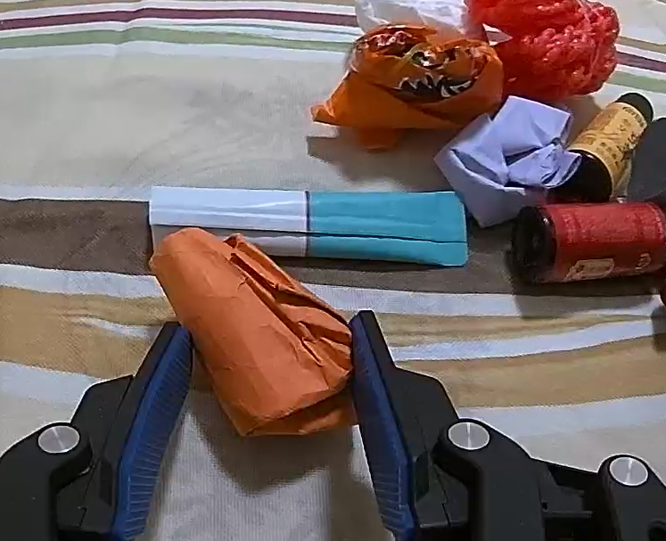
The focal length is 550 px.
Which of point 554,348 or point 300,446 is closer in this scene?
point 300,446

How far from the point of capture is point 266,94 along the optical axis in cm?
19.9

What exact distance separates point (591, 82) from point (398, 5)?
0.279 feet

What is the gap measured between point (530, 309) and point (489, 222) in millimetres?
30

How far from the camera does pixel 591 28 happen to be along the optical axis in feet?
0.596

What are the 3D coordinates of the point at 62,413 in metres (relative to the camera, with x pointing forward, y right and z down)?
(0.121, -0.066, 0.038)

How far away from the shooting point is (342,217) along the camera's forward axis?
0.508 ft

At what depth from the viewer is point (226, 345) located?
11.3 cm

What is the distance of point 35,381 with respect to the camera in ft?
0.410

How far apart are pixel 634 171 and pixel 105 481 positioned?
0.183m

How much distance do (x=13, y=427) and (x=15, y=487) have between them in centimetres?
6.5

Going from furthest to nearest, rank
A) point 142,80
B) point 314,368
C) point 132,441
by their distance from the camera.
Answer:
point 142,80
point 314,368
point 132,441

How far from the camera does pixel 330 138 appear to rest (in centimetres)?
18.8

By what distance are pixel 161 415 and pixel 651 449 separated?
13.1cm

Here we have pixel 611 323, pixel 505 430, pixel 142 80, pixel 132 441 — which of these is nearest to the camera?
pixel 132 441

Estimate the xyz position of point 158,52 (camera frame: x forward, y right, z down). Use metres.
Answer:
(0.209, -0.073, -0.092)

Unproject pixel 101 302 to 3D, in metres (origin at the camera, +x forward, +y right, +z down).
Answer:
(0.141, -0.063, 0.010)

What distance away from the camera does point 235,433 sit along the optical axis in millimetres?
126

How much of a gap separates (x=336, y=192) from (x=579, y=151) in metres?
0.084

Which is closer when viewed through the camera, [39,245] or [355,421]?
[355,421]

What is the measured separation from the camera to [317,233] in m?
0.152

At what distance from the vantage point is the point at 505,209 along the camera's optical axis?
0.164 m

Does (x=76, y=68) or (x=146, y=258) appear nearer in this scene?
(x=146, y=258)
